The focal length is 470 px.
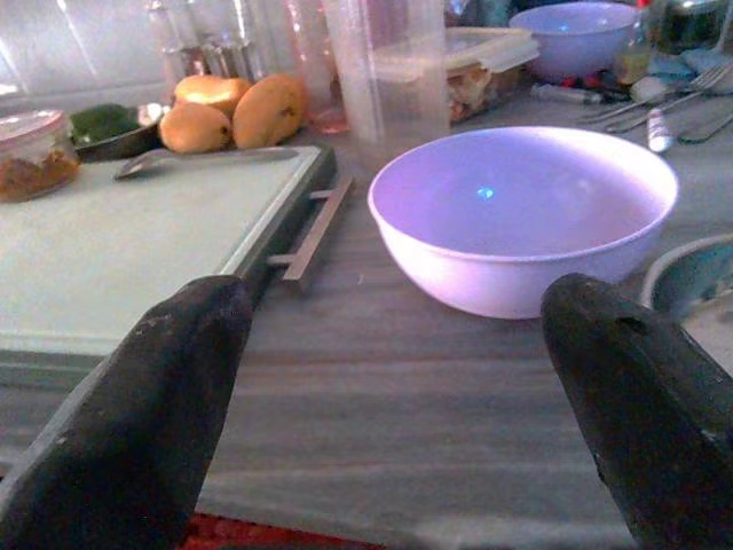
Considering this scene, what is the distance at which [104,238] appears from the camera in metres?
0.348

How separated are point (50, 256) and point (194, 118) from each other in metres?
0.212

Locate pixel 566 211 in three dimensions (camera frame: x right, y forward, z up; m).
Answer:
(0.111, 0.262, 0.036)

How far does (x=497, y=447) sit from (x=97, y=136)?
0.571 meters

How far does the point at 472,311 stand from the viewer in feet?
0.708

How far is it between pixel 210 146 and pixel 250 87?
0.103 meters

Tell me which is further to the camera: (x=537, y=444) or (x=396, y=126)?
(x=396, y=126)

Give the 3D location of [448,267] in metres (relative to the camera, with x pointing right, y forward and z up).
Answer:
(0.032, 0.192, 0.003)

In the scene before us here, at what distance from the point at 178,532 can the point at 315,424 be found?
0.141m

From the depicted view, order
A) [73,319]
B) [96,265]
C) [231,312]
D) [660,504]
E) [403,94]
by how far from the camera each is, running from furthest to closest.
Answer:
[403,94], [96,265], [73,319], [231,312], [660,504]

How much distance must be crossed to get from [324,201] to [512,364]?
8.15 inches

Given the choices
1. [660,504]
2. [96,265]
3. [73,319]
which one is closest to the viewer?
[660,504]

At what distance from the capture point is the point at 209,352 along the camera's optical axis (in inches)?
3.00

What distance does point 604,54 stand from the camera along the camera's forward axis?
48.5 cm

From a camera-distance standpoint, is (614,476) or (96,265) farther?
(96,265)

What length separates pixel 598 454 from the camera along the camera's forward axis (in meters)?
0.079

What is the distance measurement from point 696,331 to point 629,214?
6.1 centimetres

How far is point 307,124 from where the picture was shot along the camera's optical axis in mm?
539

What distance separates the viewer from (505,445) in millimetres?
183

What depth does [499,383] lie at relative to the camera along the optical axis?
20.7 centimetres

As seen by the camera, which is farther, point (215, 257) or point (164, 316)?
point (215, 257)

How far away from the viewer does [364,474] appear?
0.601ft

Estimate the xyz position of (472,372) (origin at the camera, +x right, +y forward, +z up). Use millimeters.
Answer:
(47, 214, -45)
